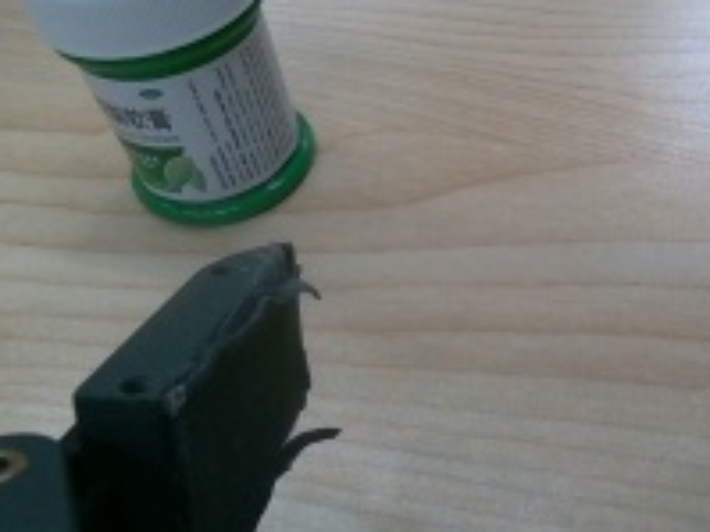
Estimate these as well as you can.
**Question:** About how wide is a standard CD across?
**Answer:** About 12 cm

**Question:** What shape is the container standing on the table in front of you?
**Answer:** Roughly cylindrical

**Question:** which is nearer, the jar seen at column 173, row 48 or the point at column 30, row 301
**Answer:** jar seen at column 173, row 48

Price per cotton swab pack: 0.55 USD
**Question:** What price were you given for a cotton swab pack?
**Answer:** A cotton swab pack costs 0.55 USD.

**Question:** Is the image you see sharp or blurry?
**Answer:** Somewhat blurry

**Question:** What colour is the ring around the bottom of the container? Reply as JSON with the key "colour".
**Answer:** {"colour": "green"}

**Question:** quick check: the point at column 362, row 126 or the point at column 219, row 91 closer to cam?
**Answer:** point at column 219, row 91

